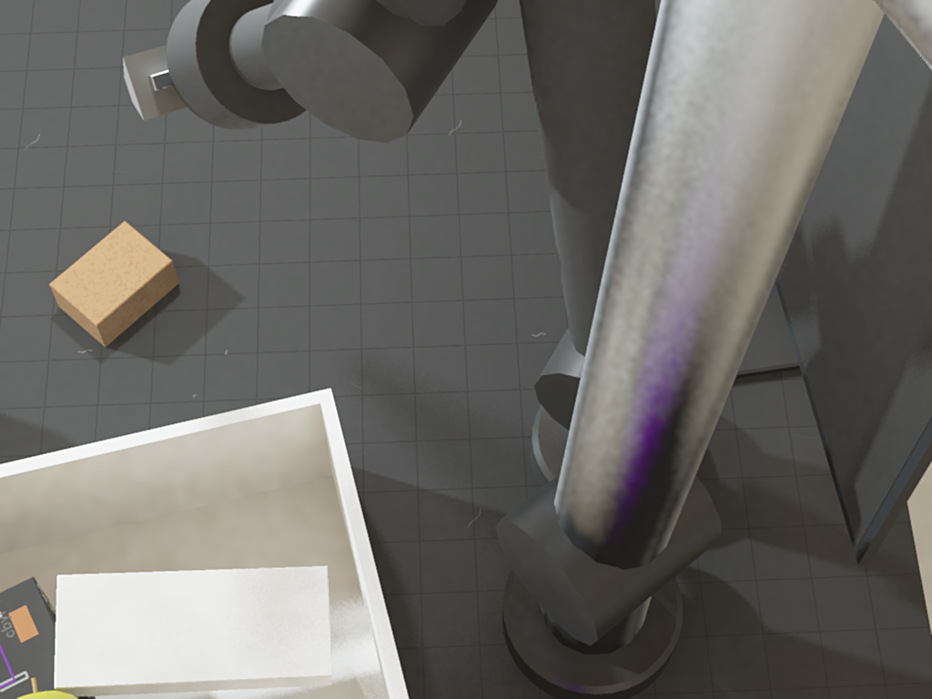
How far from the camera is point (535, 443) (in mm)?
1163

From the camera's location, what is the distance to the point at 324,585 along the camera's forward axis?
1068 mm

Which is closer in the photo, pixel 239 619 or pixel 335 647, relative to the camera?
pixel 239 619

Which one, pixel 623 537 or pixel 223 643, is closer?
pixel 623 537

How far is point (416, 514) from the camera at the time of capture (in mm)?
1173

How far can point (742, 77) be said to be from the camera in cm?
52.2

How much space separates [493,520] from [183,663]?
9.96 inches

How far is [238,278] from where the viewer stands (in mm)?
1266

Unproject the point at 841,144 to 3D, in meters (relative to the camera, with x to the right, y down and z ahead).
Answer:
(0.223, -0.122, 0.978)

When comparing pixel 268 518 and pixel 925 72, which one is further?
pixel 268 518

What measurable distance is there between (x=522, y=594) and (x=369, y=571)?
131 millimetres

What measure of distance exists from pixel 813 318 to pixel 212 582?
0.429 metres

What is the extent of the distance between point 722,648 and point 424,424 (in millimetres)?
267

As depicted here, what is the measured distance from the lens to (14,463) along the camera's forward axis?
106.0 centimetres

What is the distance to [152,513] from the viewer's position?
45.73 inches

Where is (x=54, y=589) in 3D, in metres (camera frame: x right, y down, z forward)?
(-0.286, 0.167, 1.142)

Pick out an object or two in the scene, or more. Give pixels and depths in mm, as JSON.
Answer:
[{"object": "box", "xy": [115, 283], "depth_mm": 1223}]

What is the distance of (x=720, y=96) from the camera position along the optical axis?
21.11 inches
